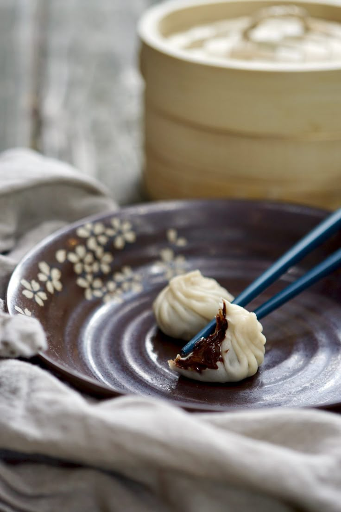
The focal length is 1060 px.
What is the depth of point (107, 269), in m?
0.673
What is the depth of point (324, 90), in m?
0.671
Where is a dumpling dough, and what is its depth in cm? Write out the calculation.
Location: (231, 349)
Edge pixels: (188, 377), (260, 323)
Span in pixels = √((260 - 188)² + (377 - 323)²) = 90 px
True span ≈ 4.7 cm
Distance = focal length · true span / span in pixels = 1060 · 4.7 / 90 = 55.4 cm
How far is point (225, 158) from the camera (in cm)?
71.0
